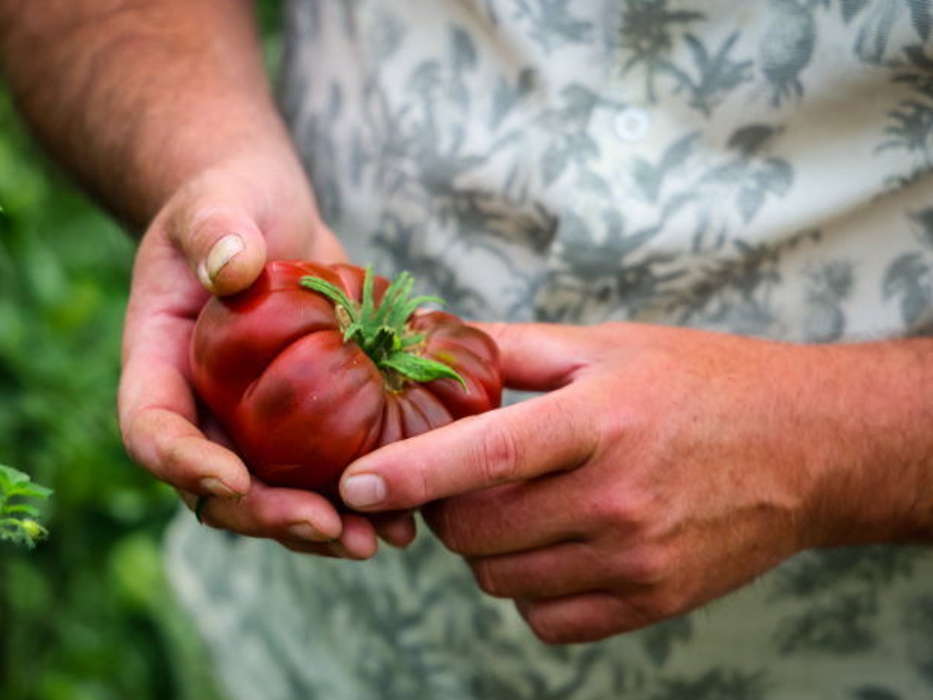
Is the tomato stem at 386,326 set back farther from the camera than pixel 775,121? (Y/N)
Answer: N
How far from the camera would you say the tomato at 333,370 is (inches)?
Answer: 14.1 in
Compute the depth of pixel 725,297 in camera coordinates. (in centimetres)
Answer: 45.6 cm
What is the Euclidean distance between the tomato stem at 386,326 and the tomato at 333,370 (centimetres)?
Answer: 2.6 cm
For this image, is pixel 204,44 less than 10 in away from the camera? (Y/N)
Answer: N
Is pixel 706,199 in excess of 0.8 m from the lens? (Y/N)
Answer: N
